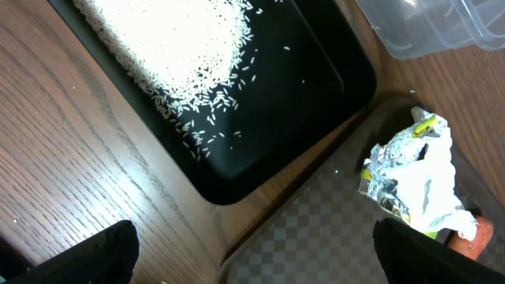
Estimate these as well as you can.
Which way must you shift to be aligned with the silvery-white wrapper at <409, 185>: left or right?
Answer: My answer: right.
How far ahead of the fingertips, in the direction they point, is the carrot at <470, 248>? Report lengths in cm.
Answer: 12.7 cm forward.
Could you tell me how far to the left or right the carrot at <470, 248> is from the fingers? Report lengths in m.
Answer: About 0.235 m to the right.
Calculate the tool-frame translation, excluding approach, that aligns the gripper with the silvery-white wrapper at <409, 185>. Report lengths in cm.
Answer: Move 15.4 cm to the right and 7.7 cm down.
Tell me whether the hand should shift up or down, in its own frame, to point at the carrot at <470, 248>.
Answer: To aim directly at the carrot at <470, 248>, the end effector must shift, in its own frame, down.
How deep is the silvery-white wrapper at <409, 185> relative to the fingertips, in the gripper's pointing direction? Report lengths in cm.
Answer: 13.7 cm more.
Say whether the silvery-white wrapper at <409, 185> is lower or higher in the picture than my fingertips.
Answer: In the picture, the silvery-white wrapper at <409, 185> appears higher than the fingertips.
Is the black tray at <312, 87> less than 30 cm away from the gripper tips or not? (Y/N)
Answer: Y
